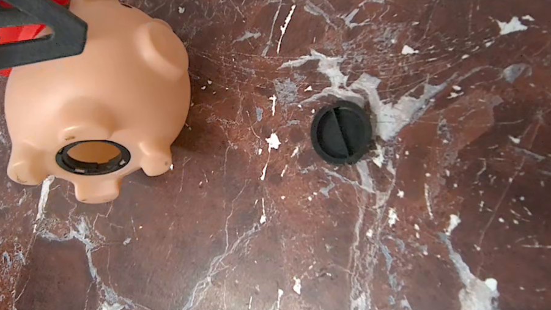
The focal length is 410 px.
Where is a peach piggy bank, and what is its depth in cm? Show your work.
Location: (98, 107)
Edge pixels: (51, 174), (161, 20)
Size in the image = √((161 − 51)² + (174 − 20)²) = 189 px
Real size ≈ 10.8 cm
Depth = focal length × real size ÷ size in the image = 410 × 10.8 ÷ 189 = 23.4 cm
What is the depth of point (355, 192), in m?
0.237
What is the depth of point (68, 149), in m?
0.241
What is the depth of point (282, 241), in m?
0.253
